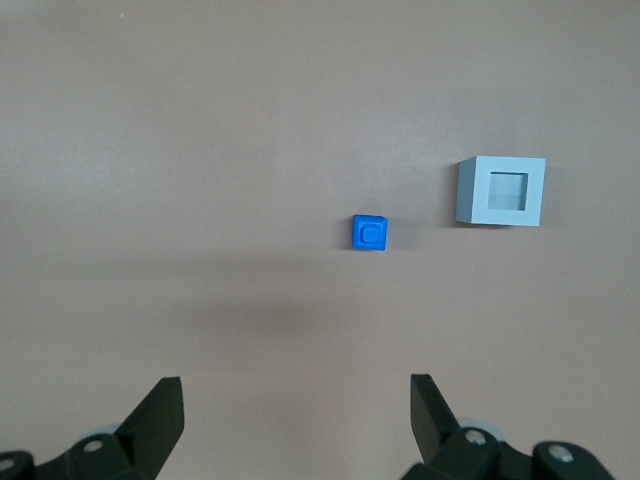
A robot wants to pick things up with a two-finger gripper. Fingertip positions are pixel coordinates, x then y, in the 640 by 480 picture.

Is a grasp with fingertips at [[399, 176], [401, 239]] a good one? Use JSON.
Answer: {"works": false, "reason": "misses"}

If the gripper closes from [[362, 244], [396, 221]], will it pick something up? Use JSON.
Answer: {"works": false, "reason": "finger_hits_object"}

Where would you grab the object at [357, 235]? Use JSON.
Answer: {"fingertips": [[345, 231], [392, 233]]}

